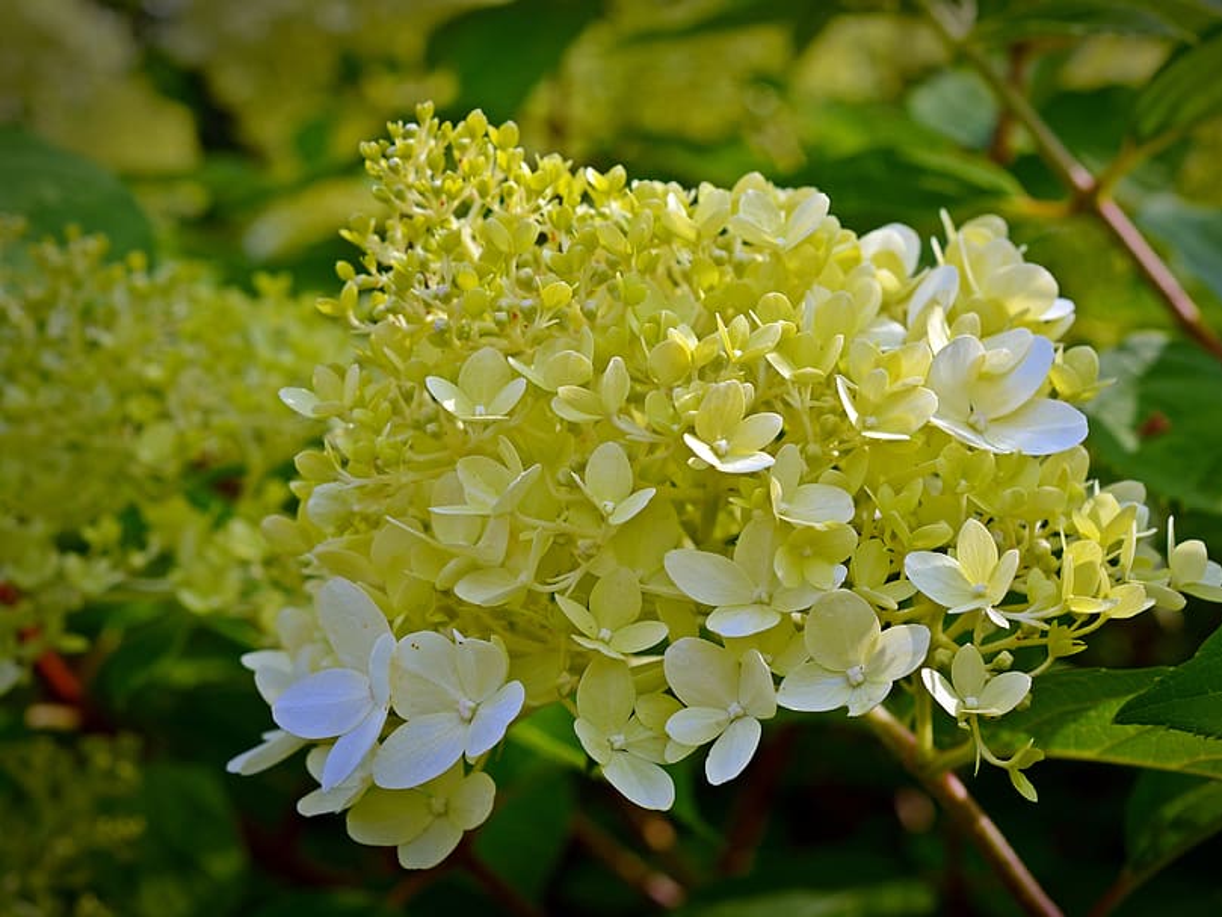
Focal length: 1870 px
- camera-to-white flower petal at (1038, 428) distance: 32.8 centimetres
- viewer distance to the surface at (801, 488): 31.7 centimetres
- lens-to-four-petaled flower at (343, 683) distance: 32.1 centimetres
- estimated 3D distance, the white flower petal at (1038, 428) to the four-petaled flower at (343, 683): 12.9 centimetres
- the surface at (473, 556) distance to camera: 31.9 centimetres
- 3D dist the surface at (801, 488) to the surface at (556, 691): 5.5 centimetres
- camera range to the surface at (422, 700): 31.4 centimetres
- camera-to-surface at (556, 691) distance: 32.4 centimetres
